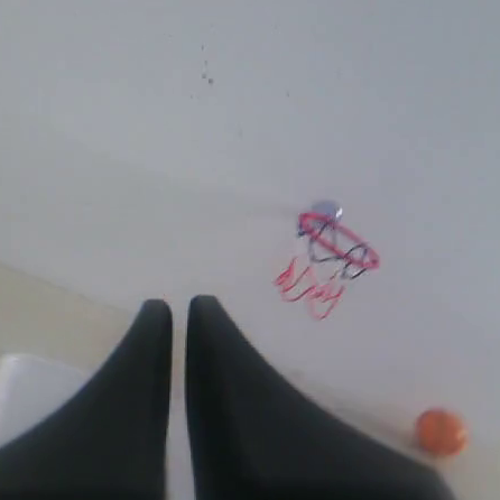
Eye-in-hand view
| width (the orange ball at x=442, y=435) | 7 cm |
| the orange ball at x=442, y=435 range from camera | 73 cm |
